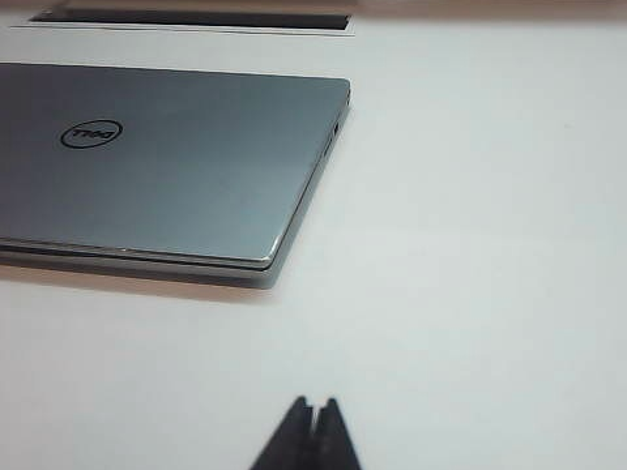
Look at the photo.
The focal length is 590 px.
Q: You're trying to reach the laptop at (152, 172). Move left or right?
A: My answer: left.
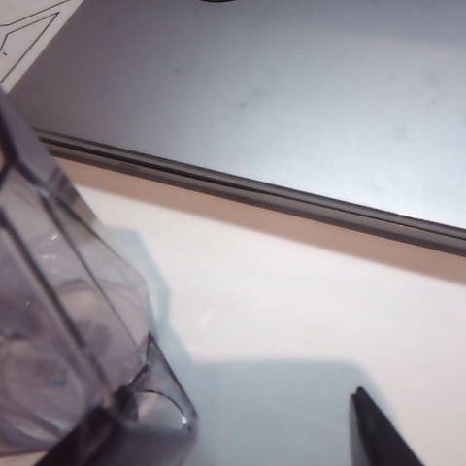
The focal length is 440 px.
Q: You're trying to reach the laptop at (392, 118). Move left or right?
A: My answer: right.
